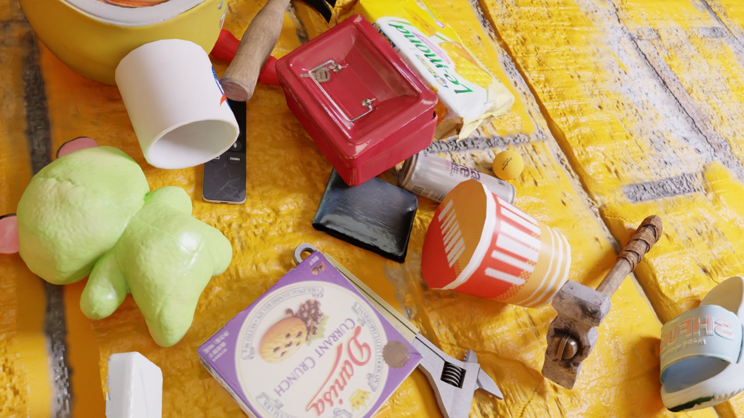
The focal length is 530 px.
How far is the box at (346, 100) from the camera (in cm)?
60.8
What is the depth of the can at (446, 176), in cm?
65.4
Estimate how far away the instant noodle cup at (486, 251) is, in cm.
58.9
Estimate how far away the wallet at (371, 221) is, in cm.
61.0
